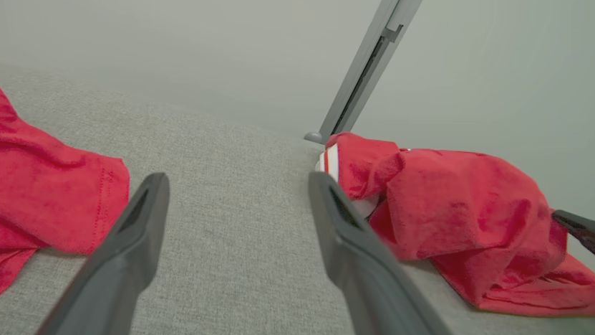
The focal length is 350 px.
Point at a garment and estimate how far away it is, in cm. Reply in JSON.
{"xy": [468, 221], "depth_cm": 24.7}
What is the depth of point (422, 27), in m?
0.66
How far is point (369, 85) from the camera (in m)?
0.72
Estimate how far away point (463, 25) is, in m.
0.66
